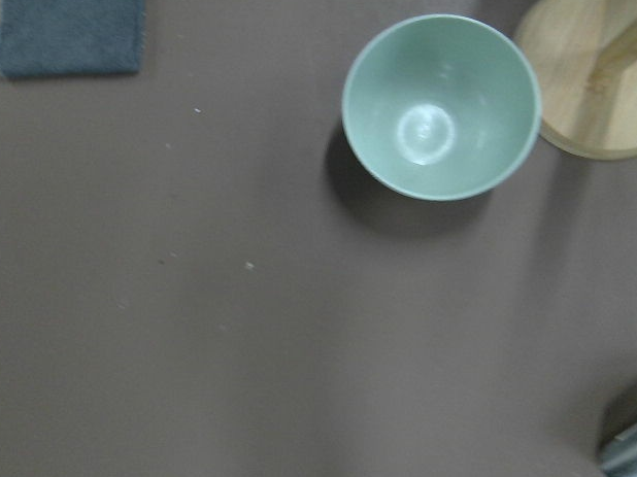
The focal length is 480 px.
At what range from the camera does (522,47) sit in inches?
14.97

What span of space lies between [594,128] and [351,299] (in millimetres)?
230

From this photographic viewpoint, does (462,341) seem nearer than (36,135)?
Yes

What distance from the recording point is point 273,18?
396 millimetres

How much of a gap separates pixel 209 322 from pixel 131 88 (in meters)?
0.206

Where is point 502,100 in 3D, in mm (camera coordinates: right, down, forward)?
(135, -101, 350)

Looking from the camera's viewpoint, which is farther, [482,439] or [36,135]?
[36,135]

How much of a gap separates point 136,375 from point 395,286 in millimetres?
214

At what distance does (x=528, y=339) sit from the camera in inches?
14.27

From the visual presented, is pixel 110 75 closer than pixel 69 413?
No

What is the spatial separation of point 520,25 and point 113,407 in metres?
0.444

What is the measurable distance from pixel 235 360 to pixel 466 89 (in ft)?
0.900

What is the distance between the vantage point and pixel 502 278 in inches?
14.47

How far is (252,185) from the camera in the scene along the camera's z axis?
38.3 cm

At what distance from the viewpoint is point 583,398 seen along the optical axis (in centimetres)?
35.7

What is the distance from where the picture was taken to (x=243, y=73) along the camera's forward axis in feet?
1.289

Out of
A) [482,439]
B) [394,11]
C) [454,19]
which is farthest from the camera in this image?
[394,11]

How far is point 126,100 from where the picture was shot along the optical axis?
0.395m

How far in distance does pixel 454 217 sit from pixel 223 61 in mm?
228

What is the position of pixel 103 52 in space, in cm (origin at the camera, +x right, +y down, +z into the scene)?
(-17.9, -15.5, 39.5)

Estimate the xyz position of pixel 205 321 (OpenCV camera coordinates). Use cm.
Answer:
(-8.9, 6.6, 37.5)

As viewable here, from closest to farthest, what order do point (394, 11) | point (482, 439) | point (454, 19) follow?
point (454, 19)
point (482, 439)
point (394, 11)

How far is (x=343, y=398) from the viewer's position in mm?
365
